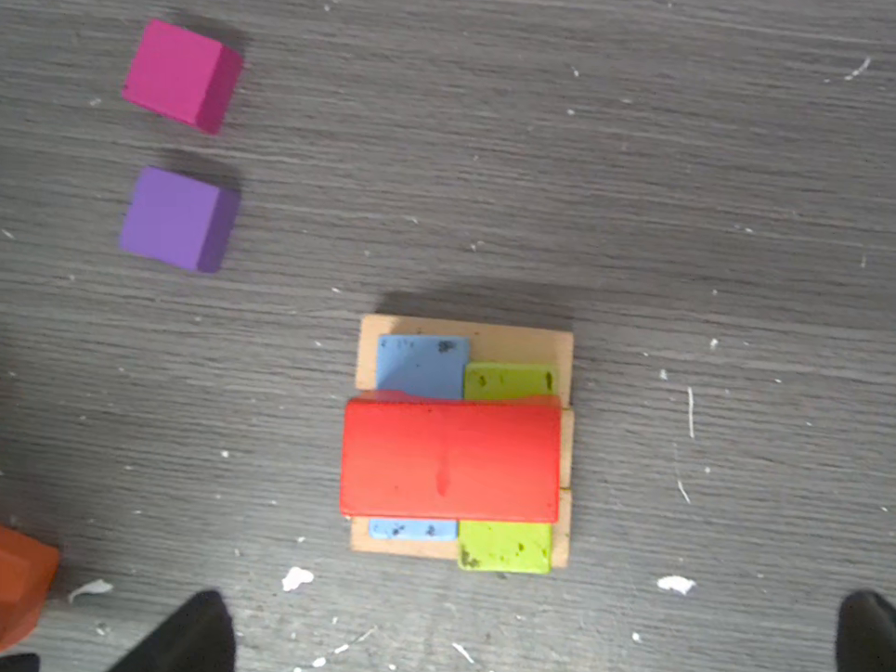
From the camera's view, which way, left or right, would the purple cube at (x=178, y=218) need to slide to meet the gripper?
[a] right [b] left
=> [a] right
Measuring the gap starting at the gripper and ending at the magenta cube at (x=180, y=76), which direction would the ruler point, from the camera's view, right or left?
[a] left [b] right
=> [a] left
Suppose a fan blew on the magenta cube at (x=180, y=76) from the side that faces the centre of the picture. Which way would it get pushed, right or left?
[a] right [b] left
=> [b] left
